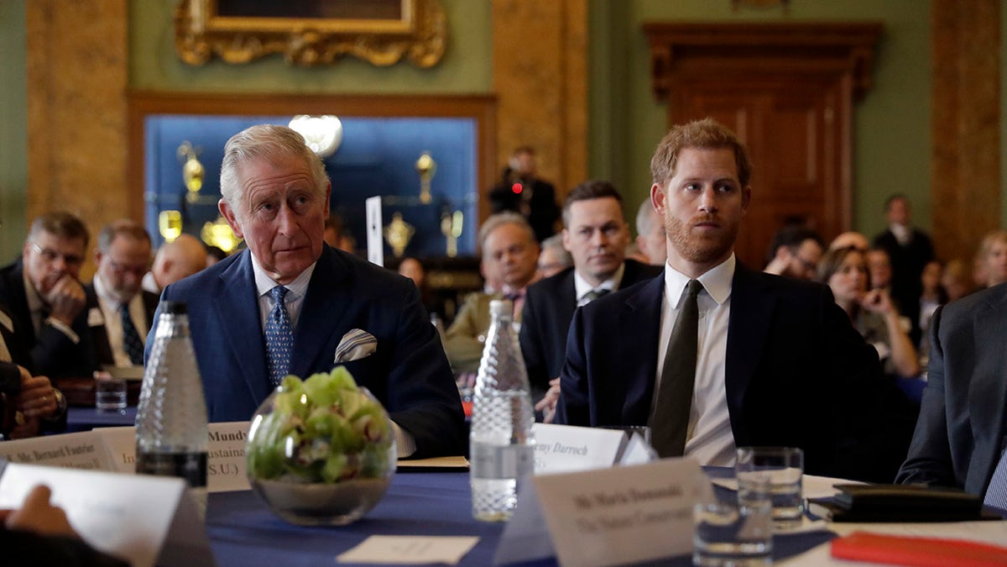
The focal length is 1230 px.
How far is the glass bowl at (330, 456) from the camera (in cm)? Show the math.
Edge pixels: (335, 367), (335, 526)
Actual span ≈ 21.1 cm
Span in the image = 526 - 367 = 159 px
Depth = focal length × actual span / span in the image = 1230 × 21.1 / 159 = 163.2 cm
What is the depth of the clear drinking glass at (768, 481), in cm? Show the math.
Edge pixels: (776, 447), (777, 529)
Actual span ≈ 11.7 cm
Span in the image = √((777 - 776)² + (529 - 447)²) = 82 px
Depth = focal length × actual span / span in the image = 1230 × 11.7 / 82 = 175.5 cm
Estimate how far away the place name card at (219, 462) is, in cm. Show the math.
Edge pixels: (92, 430), (250, 422)
Actual span ≈ 25.6 cm
Span in the image = √((250 - 92)² + (430 - 422)²) = 158 px
Depth = focal length × actual span / span in the image = 1230 × 25.6 / 158 = 199.3 cm
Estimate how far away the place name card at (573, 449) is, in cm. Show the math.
Edge pixels: (533, 448), (623, 446)
Actual span ≈ 13.5 cm
Span in the image = √((623 - 533)² + (448 - 446)²) = 90 px
Depth = focal length × actual span / span in the image = 1230 × 13.5 / 90 = 184.5 cm
